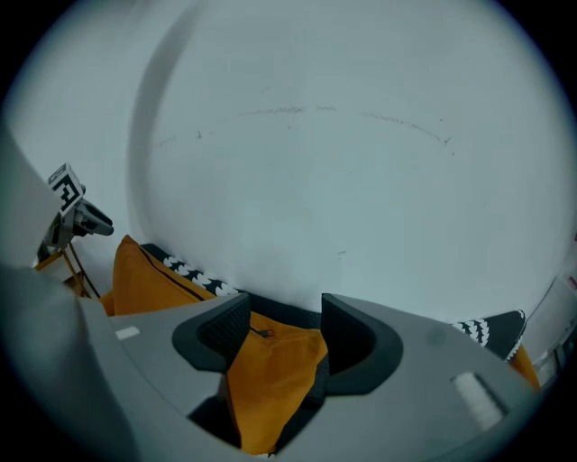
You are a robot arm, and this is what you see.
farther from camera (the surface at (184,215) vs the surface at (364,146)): surface at (184,215)
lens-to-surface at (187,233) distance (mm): 250
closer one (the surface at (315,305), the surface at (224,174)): surface at (224,174)
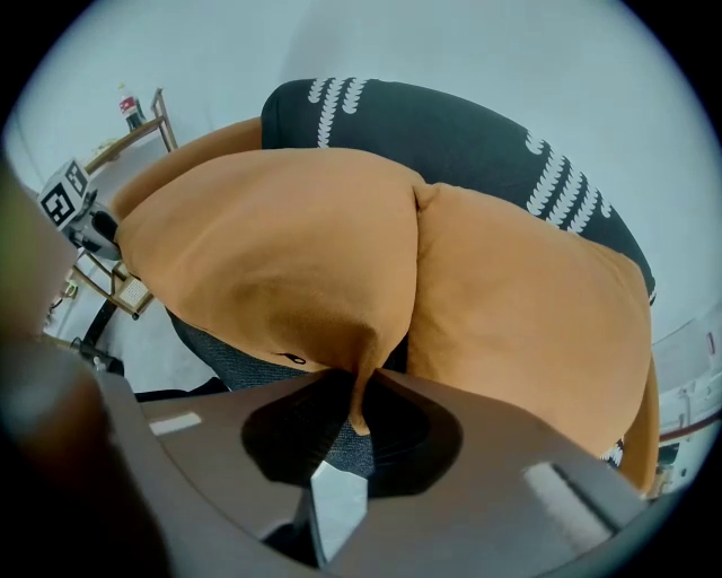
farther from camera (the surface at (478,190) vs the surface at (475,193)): surface at (478,190)
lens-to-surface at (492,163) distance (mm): 276
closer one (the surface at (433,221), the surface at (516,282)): surface at (516,282)
